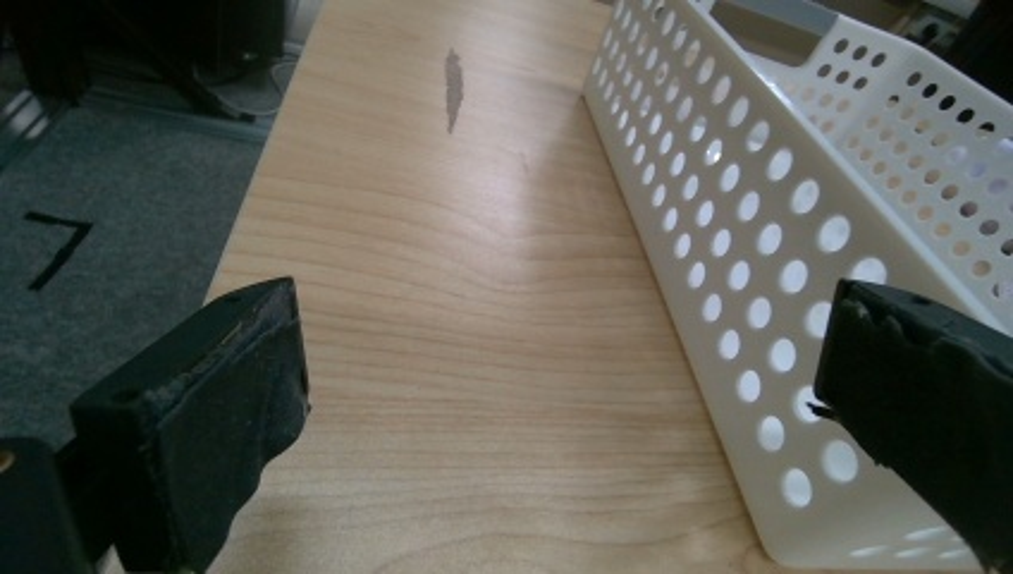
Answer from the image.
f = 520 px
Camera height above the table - 5 inches
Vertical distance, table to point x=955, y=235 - 1 inch
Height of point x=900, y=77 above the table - 3 inches
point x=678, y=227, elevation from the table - 1 inch
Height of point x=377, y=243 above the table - 0 inches
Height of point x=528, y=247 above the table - 0 inches
